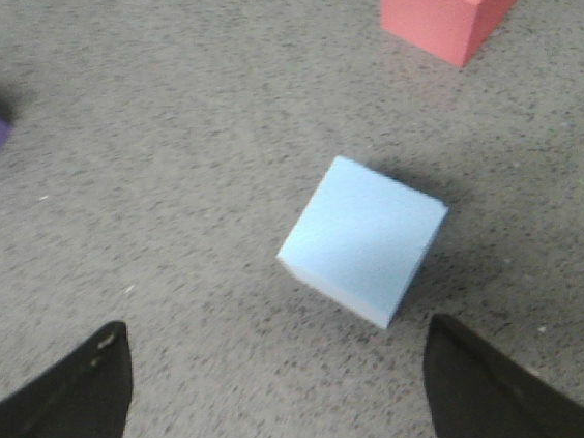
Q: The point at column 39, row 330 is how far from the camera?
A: Approx. 0.320 m.
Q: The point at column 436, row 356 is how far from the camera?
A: Approx. 0.108 m.
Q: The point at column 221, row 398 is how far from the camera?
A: Approx. 0.291 m.
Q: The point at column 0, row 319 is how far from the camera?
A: Approx. 0.327 m.
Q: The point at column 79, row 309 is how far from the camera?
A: Approx. 0.320 m.
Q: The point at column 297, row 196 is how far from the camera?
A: Approx. 0.319 m.
